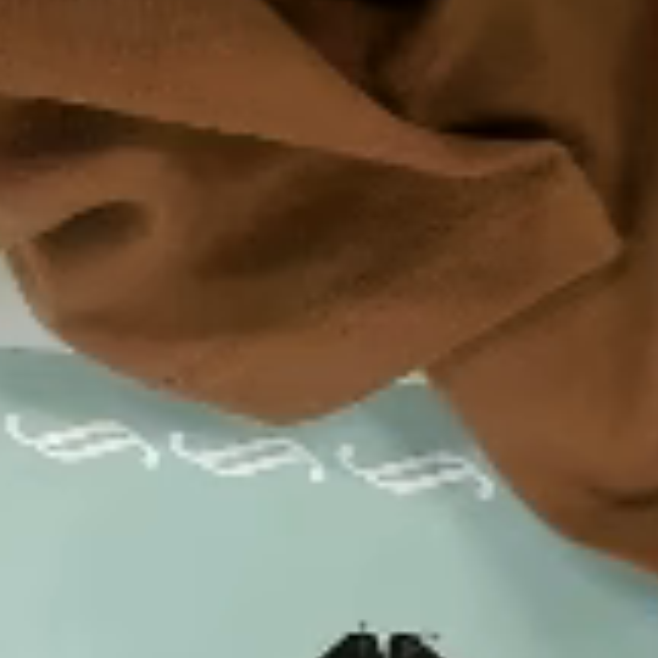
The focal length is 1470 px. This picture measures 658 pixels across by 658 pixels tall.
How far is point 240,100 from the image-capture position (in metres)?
0.266

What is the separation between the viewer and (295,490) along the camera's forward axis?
11.95 inches

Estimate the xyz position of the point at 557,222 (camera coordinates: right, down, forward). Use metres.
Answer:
(0.043, -0.020, 0.278)

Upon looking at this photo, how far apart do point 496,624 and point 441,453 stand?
0.039 metres

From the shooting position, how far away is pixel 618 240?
0.911 ft

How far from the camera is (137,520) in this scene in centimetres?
30.9

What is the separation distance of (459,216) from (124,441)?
0.085 m

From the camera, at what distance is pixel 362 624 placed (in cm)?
30.7

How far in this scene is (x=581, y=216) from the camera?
0.911 ft

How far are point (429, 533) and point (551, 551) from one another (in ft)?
0.084

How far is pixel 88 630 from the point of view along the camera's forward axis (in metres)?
0.316

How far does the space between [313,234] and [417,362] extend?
0.104 feet

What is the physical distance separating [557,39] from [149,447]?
116 mm

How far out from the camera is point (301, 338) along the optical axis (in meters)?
0.287

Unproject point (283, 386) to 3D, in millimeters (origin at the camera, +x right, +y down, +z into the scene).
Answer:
(-9, 12, 291)

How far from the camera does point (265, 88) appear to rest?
0.265 metres

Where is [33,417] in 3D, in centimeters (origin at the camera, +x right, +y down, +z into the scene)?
(-6.1, 1.8, 30.7)

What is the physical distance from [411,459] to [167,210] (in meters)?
0.070
